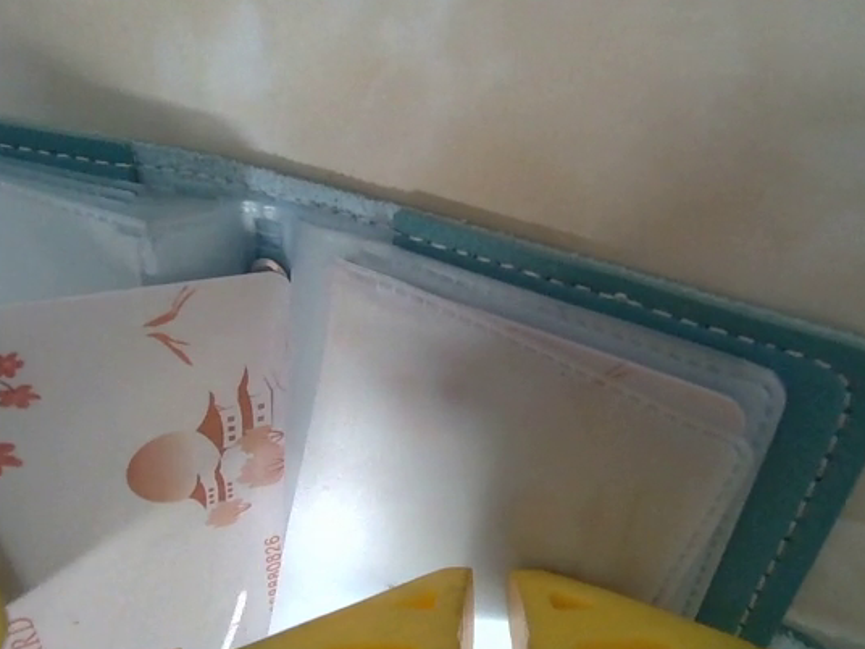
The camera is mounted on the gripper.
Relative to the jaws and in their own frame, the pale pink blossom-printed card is 5.2 cm to the left, 1.3 cm up and 0.2 cm forward.
